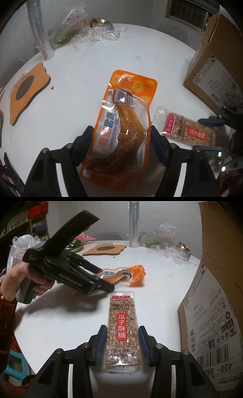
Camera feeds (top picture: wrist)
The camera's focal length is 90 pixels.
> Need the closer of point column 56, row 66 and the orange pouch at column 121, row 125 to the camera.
the orange pouch at column 121, row 125
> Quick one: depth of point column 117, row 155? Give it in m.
approx. 0.091 meters
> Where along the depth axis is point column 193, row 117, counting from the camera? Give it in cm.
approx. 13.3 centimeters
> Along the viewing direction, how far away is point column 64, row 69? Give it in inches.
approx. 7.8 inches
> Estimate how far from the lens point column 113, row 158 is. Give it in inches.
approx. 3.5 inches
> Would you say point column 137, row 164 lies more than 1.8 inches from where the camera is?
yes
